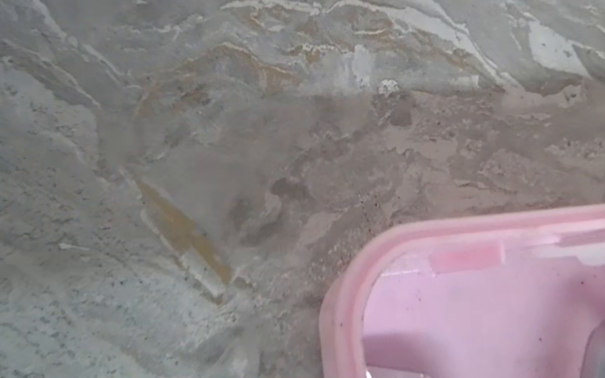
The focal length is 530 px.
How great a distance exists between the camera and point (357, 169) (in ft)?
0.708

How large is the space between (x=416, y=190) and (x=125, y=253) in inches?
4.48

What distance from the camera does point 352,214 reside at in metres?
0.213

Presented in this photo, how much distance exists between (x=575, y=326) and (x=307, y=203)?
0.123 metres

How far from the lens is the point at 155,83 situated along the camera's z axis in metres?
0.209

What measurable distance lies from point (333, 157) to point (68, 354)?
0.112 m

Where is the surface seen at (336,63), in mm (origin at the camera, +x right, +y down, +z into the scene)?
(15, -50, 221)

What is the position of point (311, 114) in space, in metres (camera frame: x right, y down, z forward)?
(0.005, -0.029, 0.217)

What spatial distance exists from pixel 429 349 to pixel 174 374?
94mm

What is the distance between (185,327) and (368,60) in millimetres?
122

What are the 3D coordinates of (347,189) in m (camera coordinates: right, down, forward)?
(0.019, -0.001, 0.214)

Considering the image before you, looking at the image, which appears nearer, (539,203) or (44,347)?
(44,347)

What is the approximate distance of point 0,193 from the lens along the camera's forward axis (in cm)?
19.6

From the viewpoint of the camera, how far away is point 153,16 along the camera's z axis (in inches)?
8.38

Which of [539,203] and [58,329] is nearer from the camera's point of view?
[58,329]

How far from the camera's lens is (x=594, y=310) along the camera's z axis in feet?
0.715

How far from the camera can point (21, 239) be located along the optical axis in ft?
0.640

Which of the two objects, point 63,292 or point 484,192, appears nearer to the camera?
point 63,292

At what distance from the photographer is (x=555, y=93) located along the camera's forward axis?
0.236m

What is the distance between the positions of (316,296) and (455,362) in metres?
0.059

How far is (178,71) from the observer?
0.211 metres
